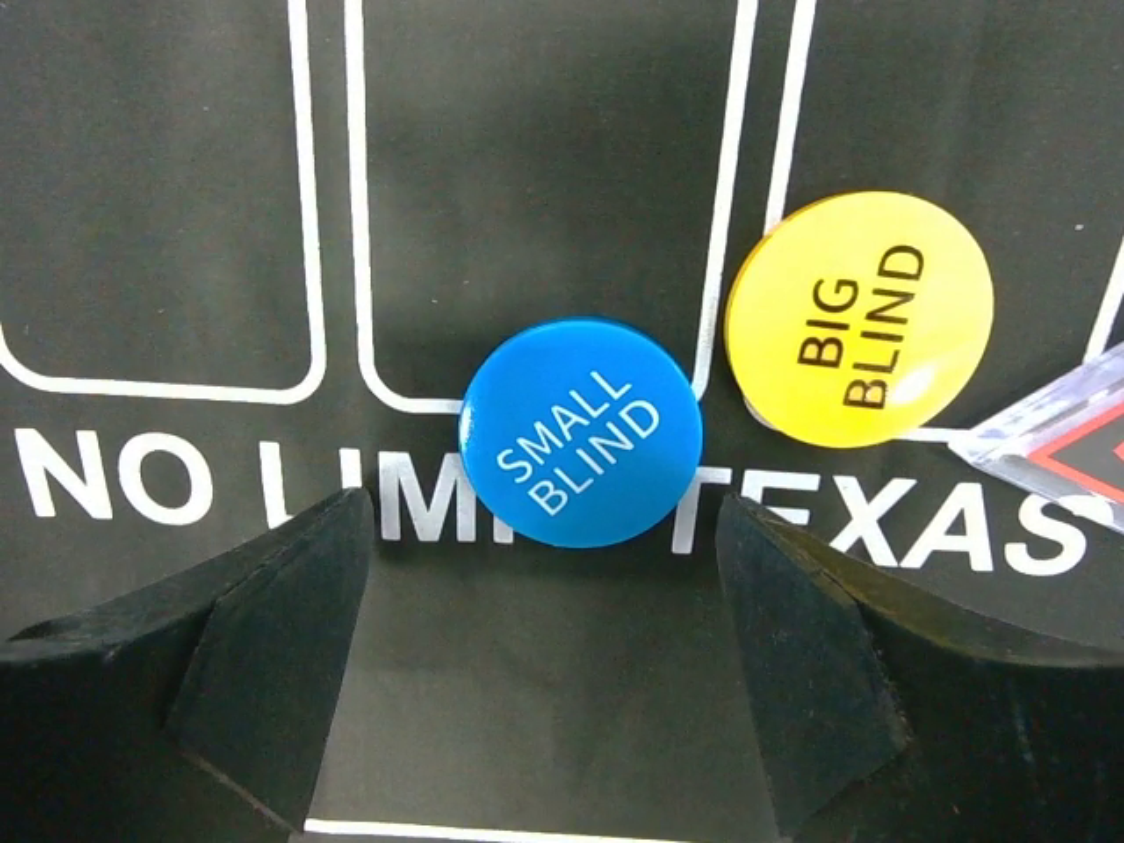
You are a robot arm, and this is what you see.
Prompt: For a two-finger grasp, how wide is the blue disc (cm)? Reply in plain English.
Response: About 4.9 centimeters.

